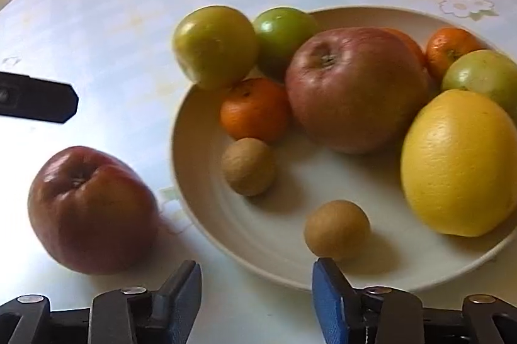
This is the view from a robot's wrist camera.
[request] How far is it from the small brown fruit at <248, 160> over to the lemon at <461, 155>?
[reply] It comes to 9.9 centimeters.
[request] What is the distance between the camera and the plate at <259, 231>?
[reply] Close to 22.3 centimeters.
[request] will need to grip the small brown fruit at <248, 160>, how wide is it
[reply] I'd say 2.6 centimeters.
